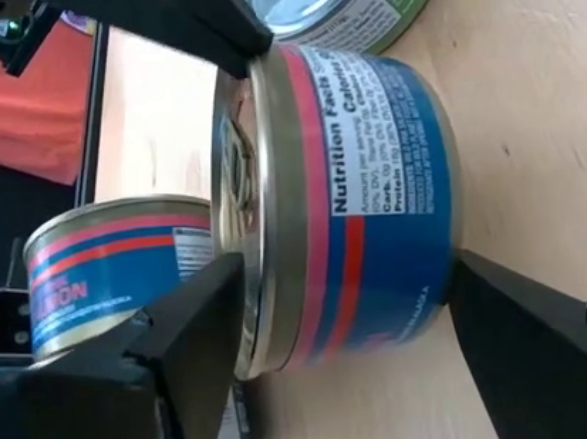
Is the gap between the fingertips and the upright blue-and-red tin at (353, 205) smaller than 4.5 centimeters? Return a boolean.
true
